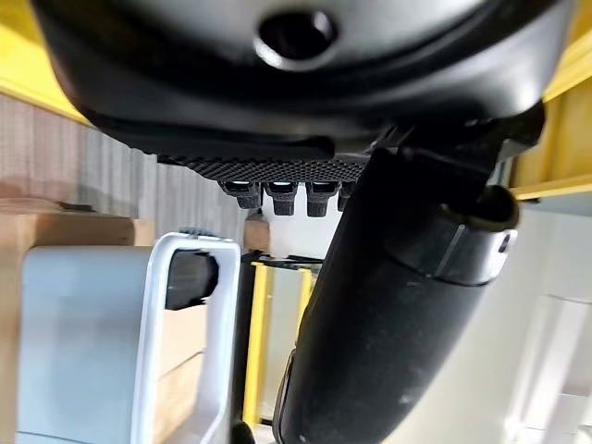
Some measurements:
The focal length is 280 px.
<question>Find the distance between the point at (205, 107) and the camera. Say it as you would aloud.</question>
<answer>Five centimetres</answer>
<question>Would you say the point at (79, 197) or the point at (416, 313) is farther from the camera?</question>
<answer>The point at (79, 197)</answer>
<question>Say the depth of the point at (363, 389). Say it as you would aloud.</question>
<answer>Seven centimetres</answer>
